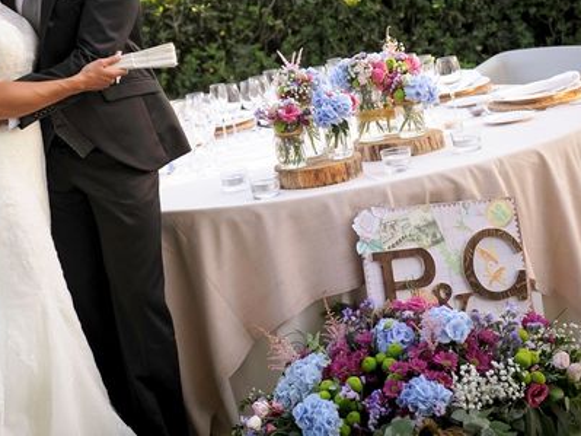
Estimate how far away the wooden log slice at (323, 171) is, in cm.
391.0
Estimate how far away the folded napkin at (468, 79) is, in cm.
524.2
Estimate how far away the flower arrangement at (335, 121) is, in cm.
390.6
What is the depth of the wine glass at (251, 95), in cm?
517.2
